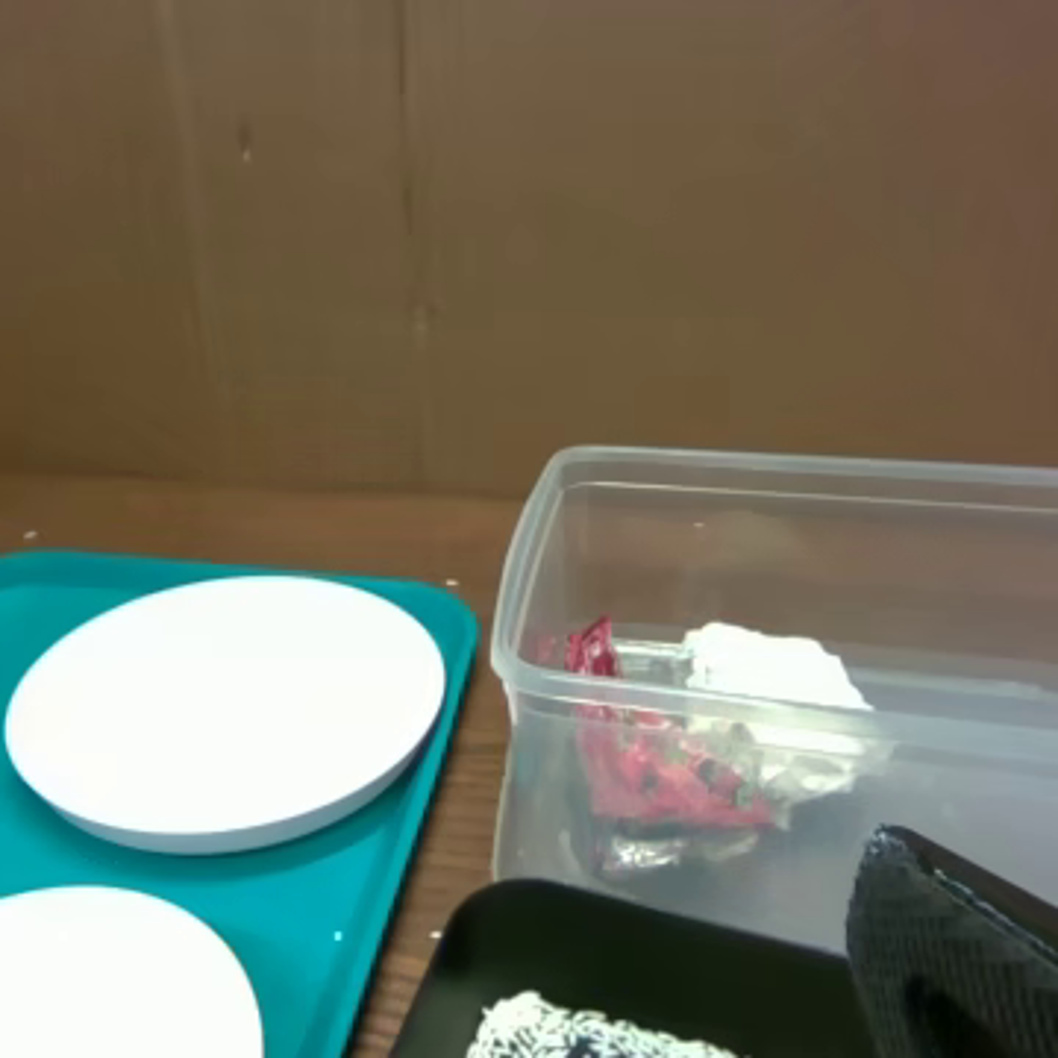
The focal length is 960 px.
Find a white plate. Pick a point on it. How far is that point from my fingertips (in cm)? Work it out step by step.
Where the fingertips would meet: pixel (389, 875), depth ≈ 9.5 cm
White plate: pixel (221, 706), depth ≈ 42.1 cm
Ahead = object depth − fingertip depth = 42.1 − 9.5 = 32.6 cm
Right of the fingertips ≈ -7.4 cm
Down from the fingertips ≈ 4.5 cm
Distance = √(ahead² + right² + down²) = √(32.6² + (-7.4)² + 4.5²) = 33.7 cm
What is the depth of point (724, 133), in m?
0.507
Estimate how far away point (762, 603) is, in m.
0.425
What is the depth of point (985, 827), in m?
0.251
